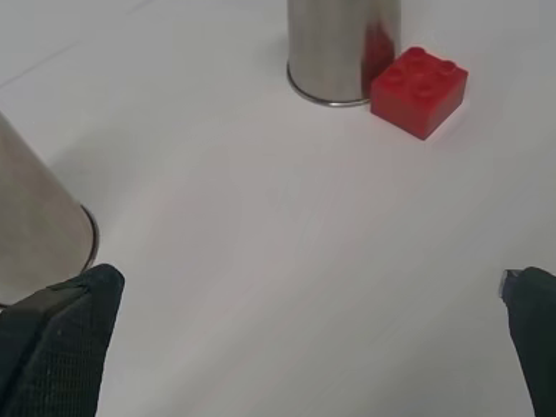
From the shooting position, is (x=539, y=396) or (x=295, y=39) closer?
(x=539, y=396)

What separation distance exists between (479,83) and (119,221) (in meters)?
0.178

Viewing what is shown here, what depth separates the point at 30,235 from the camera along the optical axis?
21.4cm

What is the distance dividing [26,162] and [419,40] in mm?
194

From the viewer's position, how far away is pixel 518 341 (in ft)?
0.309

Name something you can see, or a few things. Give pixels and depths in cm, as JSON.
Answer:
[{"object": "block", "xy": [419, 89], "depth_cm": 25.1}]

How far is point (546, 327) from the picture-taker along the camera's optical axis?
84 millimetres

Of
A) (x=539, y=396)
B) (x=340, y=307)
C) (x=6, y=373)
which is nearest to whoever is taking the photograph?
(x=6, y=373)

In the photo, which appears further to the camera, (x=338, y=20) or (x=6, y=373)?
(x=338, y=20)

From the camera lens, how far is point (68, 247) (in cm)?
23.1

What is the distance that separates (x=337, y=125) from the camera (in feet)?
0.880

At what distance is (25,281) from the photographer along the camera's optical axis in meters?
0.225

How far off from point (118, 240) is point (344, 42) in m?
0.133

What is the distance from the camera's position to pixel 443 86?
0.825ft

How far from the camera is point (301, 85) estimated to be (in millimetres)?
282

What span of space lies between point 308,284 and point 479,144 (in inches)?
3.93

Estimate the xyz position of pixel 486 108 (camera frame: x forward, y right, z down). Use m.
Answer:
(0.261, 0.095, -0.045)

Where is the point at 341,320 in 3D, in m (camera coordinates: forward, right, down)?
(0.208, 0.024, 0.041)
